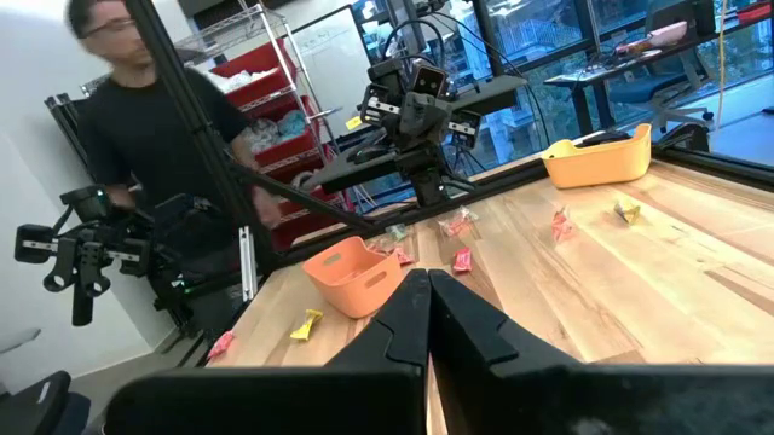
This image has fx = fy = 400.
Q1. To grab the orange tray located at <367, 278>, do I steer left or right?
A1. Left

Q2. If the gripper moves 80 centimetres in the direction it points, is it still short of the orange tray located at <367, 278>, or not?
A2. No

